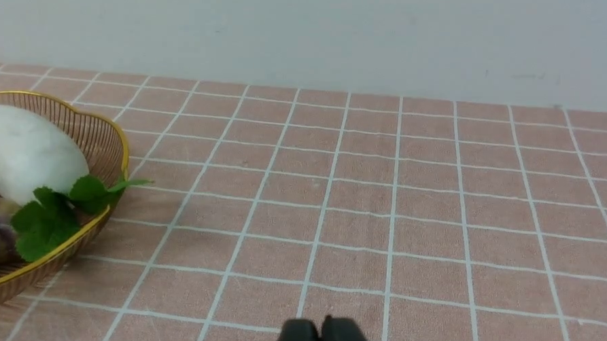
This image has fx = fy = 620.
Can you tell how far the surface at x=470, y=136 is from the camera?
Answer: Relative to the camera, the surface at x=470, y=136 sits at a depth of 51.3 cm.
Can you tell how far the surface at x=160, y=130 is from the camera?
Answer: Relative to the camera, the surface at x=160, y=130 sits at a depth of 50.9 cm.
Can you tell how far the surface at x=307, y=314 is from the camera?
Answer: Relative to the camera, the surface at x=307, y=314 sits at a depth of 33.1 cm.
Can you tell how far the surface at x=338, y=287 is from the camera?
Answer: Relative to the camera, the surface at x=338, y=287 sits at a depth of 35.0 cm.
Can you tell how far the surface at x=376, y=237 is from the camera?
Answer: Relative to the camera, the surface at x=376, y=237 sits at a depth of 39.2 cm.
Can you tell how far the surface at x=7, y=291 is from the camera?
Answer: Relative to the camera, the surface at x=7, y=291 sits at a depth of 30.9 cm.
